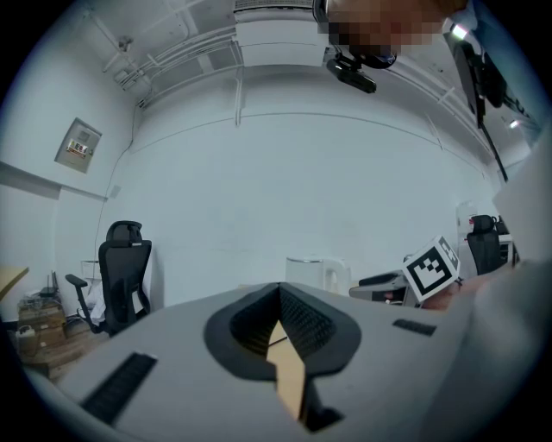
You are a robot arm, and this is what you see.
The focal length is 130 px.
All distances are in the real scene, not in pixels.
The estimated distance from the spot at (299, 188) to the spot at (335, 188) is 247 mm.
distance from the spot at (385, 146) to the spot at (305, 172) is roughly 826 mm
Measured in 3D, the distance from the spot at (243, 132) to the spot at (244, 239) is 846 mm.
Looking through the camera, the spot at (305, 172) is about 857 mm away.
